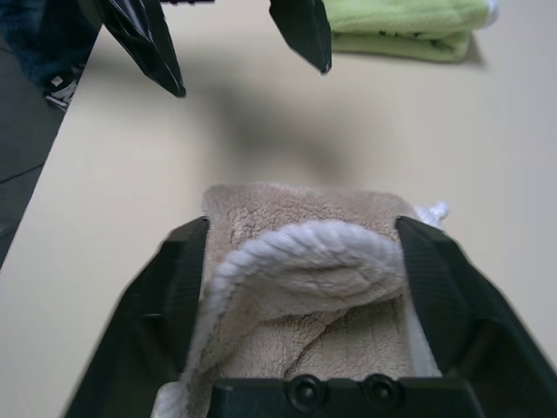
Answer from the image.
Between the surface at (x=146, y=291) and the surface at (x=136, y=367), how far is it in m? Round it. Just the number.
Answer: 0.02
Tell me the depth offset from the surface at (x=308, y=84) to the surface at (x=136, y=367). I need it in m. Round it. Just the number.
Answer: -0.24
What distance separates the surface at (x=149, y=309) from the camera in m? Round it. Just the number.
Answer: 0.08
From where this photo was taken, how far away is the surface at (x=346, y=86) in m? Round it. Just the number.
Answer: 0.31
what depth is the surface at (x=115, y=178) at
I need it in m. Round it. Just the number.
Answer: 0.26
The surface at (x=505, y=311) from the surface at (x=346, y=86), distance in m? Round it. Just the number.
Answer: 0.27
